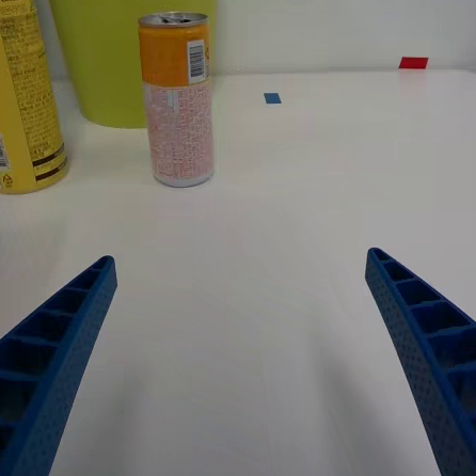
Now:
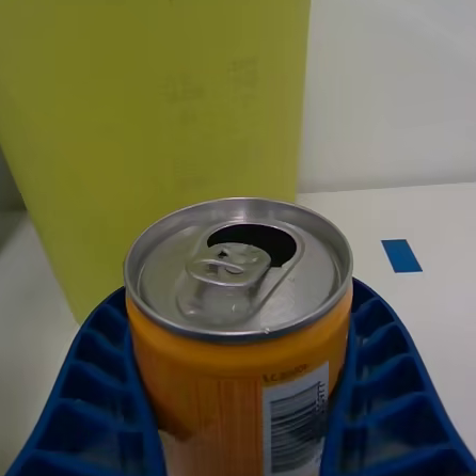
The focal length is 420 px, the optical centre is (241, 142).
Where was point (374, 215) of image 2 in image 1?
[263, 84]
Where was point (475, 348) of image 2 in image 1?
[295, 125]
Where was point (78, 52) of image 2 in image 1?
out of view
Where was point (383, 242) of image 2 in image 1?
[264, 94]
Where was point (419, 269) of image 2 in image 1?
[280, 103]
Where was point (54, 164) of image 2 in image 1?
[90, 14]
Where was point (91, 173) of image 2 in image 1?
[108, 18]
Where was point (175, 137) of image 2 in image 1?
[150, 2]
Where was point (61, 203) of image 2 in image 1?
[90, 36]
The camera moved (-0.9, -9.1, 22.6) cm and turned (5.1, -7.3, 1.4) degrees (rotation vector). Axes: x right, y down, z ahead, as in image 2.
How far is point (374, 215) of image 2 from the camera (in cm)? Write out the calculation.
In image 1: (263, 84)
Lens distortion: small
With the camera's turn undone = (263, 84) rotated by (-5.1, 7.3, -1.4) degrees = (316, 120)
Parallax in y = 120 − 215 = -95 px
Pixels from centre = 120 − 142 = -22 px
Depth = (focal length × move down − pixels from centre × move ahead) ÷ parallax = (420 × (-9.1) − (-22) × 22.6) ÷ (-95) = (-3822 − (-497.2)) ÷ (-95) = -3324.8 ÷ (-95) = 35.0 cm
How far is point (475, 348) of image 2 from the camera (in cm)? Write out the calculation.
In image 1: (295, 125)
Lens distortion: small
With the camera's turn undone = (295, 125) rotated by (-5.1, 7.3, -1.4) degrees = (351, 160)
Parallax in y = 160 − 348 = -188 px
Pixels from centre = 160 − 142 = 18 px
Depth = (focal length × move down − pixels from centre × move ahead) ÷ parallax = (420 × (-9.1) − 18 × 22.6) ÷ (-188) = (-3822 − 406.8) ÷ (-188) = -4228.8 ÷ (-188) = 22.5 cm
